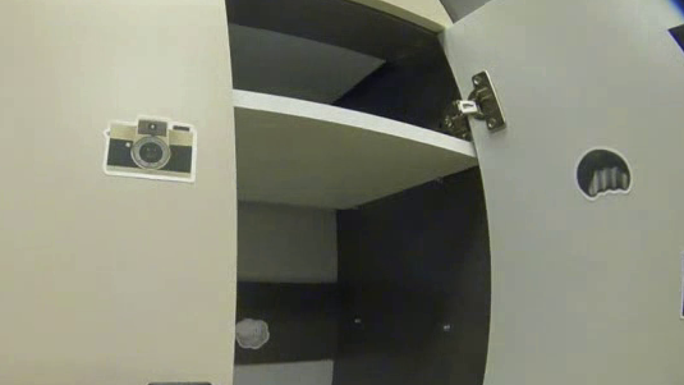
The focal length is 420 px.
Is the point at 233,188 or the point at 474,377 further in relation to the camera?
the point at 474,377

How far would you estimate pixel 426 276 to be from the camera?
1.437ft

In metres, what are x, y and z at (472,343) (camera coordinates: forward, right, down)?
(0.359, 0.138, 0.147)

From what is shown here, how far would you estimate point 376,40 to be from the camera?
45.1 cm

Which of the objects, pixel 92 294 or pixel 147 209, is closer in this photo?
pixel 92 294

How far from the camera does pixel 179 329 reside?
0.594 feet

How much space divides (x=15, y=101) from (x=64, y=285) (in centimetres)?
12.3

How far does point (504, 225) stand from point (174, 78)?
292 millimetres

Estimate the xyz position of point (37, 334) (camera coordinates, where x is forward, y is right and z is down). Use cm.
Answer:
(14.0, -13.9, 7.5)

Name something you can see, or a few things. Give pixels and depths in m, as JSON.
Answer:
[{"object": "hinge", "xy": [477, 105], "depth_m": 0.387}]

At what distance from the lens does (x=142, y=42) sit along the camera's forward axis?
0.727ft

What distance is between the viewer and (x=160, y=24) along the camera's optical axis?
23.3cm

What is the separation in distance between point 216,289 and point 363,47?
1.254 ft

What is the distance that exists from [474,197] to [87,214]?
34.2 centimetres

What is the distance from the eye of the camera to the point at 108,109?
0.641ft

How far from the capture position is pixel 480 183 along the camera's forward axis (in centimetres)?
39.1

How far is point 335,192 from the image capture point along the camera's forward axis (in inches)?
19.80

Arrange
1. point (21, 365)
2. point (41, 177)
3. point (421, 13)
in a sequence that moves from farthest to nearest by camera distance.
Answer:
point (421, 13) → point (41, 177) → point (21, 365)
